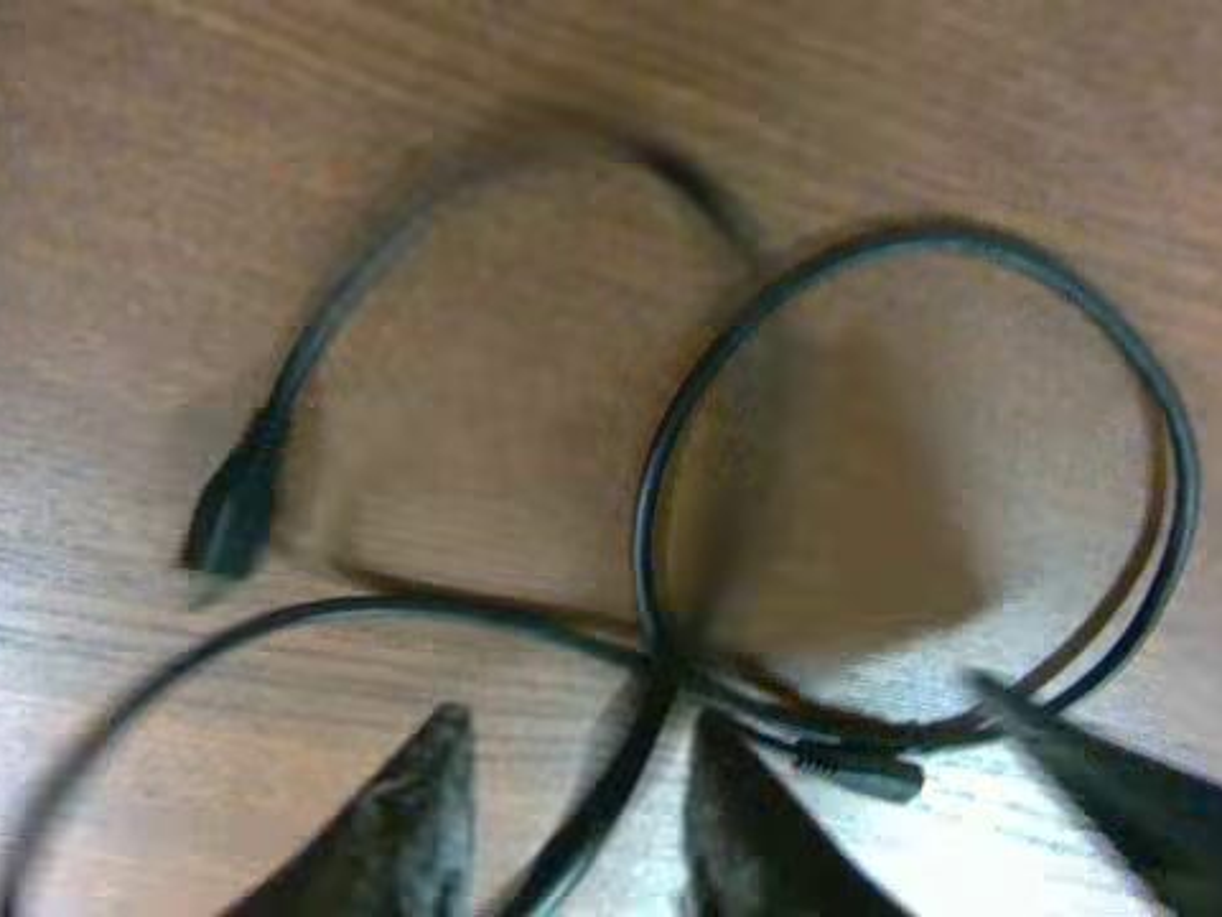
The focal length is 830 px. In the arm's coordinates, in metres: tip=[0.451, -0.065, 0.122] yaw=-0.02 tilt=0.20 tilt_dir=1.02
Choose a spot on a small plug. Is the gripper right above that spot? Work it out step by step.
Small plug: at (230, 531)
Going straight down, the gripper lands at: (544, 451)
Offset right in the image: about -0.083 m
Offset up in the image: about -0.021 m
Image right, in the arm's axes = (cos(yaw), sin(yaw)) = (cos(-0.02), sin(-0.02)) = (1.000, -0.020)
Image up, in the arm's axes = (-sin(yaw), cos(yaw)) = (0.020, 1.000)
Move = offset right * image right + offset up * image up = -0.083 * (1.000, -0.020) + (-0.021) * (0.020, 1.000) = (-0.083, -0.019) m
Goal = tip + move = (0.451, -0.065) + (-0.083, -0.019) = (0.368, -0.084) m
Distance to move = sqrt((-0.083)^2 + (-0.019)^2) = 0.085 m
Lined up (within 0.02 m)? 0.085 >= 0.02, so no
